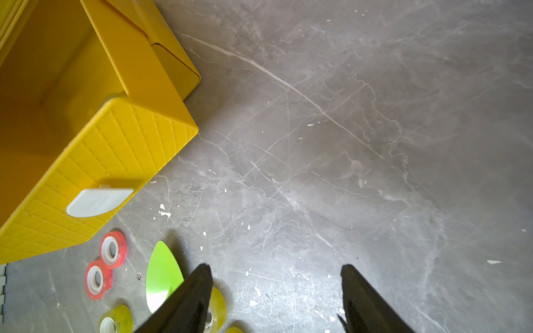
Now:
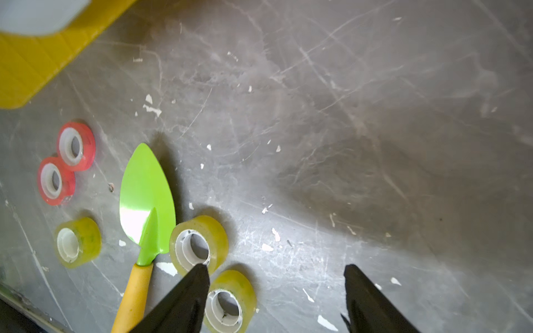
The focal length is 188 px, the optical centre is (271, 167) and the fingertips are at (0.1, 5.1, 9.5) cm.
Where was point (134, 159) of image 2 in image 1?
[155, 252]
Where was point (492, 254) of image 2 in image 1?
[394, 276]
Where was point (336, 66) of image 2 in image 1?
[273, 169]
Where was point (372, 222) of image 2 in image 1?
[317, 269]
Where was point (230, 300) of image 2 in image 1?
out of view
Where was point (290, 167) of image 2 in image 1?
[258, 238]
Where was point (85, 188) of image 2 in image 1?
[120, 280]
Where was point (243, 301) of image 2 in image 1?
out of view
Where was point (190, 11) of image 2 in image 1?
[184, 148]
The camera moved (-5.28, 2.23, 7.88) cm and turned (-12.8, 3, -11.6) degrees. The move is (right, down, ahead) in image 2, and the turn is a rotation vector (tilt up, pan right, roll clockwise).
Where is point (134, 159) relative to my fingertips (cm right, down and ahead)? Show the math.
In image 1: (155, 252)
Lens distortion: small, but non-square pixels can throw off triangulation
Estimated depth ≈ 17.6 cm
Right of the camera = (x - centre x) * depth / focal length = (134 - 271) * 17.6 / 188 = -12.8 cm
Down from the camera = (y - centre y) * depth / focal length = (159 - 167) * 17.6 / 188 = -0.7 cm
Offset = (right, down, depth) - fingertips = (-12.8, -0.7, 17.6) - (0.1, 5.1, 9.5) = (-12.9, -5.8, 8.1) cm
Between the fingers? no
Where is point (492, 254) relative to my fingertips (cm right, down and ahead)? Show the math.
In image 1: (394, 276)
Lens distortion: small
With the camera's turn undone = (394, 276) rotated by (12.8, -3, 11.6) degrees = (352, 242)
Shift in x = 352 - 492 = -140 px
Pixels from centre = 352 - 271 = 81 px
Depth = (focal length * move right - pixels from centre * move ahead) / shift = (188 * (-5.28) - 81 * 7.88) / (-140) = (-992.64 - 638.28) / (-140) = -1630.92 / (-140) = 11.6 cm
Right of the camera ≈ 13.7 cm
Down from the camera ≈ 5.0 cm
Offset = (right, down, depth) - fingertips = (13.7, 5.0, 11.6) - (0.1, 5.1, 9.5) = (13.6, -0.1, 2.1) cm
Between the fingers? no
